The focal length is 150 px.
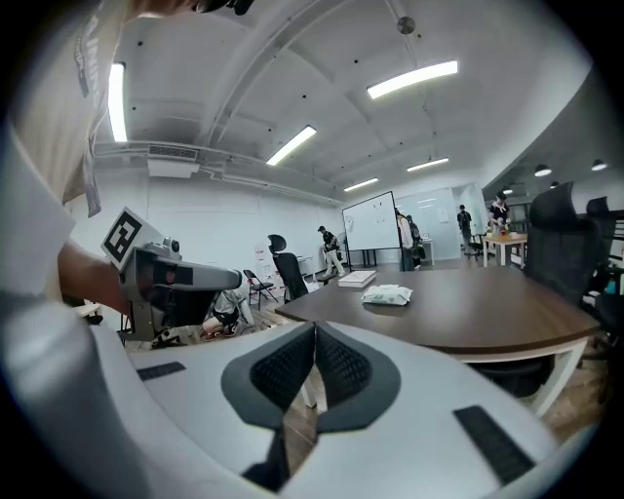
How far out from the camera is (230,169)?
3.04 metres

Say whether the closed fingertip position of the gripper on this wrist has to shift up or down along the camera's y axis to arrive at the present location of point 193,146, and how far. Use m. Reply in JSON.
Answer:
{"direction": "up", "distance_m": 1.891}

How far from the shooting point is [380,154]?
13.476 ft

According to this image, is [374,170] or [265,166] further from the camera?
[374,170]

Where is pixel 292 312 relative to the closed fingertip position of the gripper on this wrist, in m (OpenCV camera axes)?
(-0.092, 0.224, 0.518)

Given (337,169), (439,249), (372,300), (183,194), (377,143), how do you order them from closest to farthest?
(372,300) < (183,194) < (377,143) < (439,249) < (337,169)

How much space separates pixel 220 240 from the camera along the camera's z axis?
3000 mm

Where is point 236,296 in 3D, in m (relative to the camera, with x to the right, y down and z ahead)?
(-1.098, 0.646, 1.861)

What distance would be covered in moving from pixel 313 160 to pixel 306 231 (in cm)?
235.6

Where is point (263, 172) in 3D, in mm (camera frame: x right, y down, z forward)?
(-1454, -2188, 3751)

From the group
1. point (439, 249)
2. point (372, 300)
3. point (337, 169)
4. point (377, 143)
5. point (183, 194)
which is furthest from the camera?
point (337, 169)

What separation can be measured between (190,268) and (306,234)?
492.0 cm

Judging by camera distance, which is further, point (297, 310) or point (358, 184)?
point (358, 184)

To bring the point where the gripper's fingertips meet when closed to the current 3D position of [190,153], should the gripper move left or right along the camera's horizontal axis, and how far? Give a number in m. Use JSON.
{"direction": "left", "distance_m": 2.268}

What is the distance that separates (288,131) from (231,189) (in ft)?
6.45

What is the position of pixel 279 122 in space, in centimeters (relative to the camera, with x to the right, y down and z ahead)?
(-74.7, -266.6, 244.5)

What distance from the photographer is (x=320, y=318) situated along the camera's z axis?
1.781 ft

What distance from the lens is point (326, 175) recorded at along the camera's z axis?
5.47 meters

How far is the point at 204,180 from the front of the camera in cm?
277.9

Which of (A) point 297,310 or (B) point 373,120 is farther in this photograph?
(B) point 373,120

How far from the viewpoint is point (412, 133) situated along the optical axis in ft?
9.71

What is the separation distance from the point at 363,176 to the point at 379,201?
3989mm

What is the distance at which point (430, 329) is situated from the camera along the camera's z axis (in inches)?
13.18

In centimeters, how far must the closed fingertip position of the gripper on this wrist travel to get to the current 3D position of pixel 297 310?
58.4

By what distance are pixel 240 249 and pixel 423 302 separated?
3.60 meters

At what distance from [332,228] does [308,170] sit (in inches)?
100.88

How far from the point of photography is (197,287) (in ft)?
0.46
